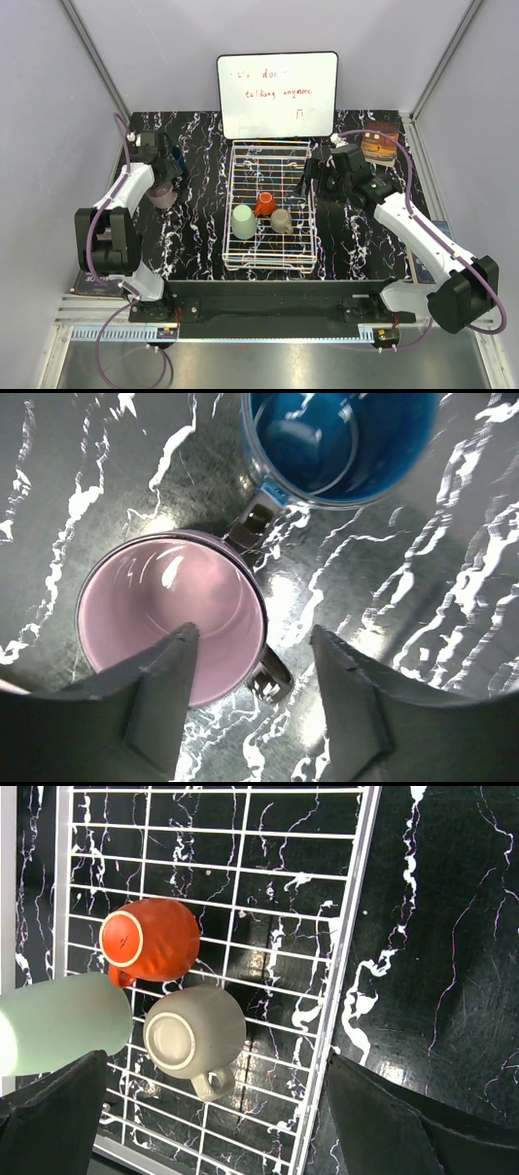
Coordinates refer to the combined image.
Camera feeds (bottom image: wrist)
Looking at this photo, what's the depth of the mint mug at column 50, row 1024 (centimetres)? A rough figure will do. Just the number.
27
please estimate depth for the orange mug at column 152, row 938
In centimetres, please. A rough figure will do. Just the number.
26
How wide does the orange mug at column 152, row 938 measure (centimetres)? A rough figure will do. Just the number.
7
